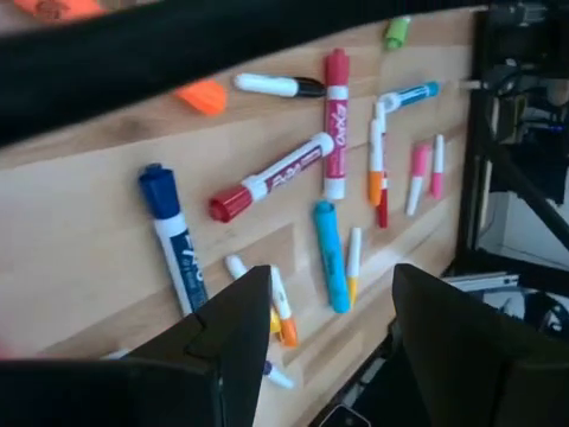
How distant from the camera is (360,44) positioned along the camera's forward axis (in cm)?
34.2

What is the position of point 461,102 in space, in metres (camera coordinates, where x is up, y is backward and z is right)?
(0.168, -0.568, 0.268)

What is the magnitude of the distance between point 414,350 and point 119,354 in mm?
183

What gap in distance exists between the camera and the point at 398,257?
495 millimetres

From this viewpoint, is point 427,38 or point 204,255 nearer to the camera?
point 204,255

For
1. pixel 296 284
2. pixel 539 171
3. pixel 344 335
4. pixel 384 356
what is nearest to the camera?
pixel 296 284

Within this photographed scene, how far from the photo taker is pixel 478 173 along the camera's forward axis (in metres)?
0.638

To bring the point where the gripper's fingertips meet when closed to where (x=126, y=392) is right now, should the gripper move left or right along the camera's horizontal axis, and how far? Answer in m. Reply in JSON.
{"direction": "left", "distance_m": 0.030}

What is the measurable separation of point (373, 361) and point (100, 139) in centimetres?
43.8

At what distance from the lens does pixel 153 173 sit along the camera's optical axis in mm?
205

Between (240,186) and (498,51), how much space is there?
1.669 feet

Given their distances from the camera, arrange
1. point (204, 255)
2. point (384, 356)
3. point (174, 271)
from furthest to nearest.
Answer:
point (384, 356)
point (204, 255)
point (174, 271)

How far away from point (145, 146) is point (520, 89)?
0.585 metres

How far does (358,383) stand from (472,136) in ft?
1.396

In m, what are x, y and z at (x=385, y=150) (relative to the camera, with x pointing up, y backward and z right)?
(0.069, -0.415, 0.111)

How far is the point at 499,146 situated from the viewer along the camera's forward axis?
60.1cm

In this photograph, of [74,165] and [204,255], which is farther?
[204,255]

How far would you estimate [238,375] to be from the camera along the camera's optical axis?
70 millimetres

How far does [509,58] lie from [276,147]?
460mm

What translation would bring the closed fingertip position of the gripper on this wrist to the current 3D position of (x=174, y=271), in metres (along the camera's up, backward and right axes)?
(-0.013, -0.116, -0.078)

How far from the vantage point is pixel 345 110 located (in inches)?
12.45

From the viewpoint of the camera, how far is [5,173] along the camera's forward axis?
0.538 ft

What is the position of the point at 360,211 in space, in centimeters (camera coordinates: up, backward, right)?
(0.2, -39.9, 8.0)

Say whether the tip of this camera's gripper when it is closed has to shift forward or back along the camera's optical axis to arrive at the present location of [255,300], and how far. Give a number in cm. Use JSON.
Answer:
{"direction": "back", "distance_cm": 2.7}

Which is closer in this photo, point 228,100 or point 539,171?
point 228,100

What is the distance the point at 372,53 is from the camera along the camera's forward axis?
36.0 cm

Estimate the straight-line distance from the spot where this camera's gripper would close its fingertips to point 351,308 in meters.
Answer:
0.332
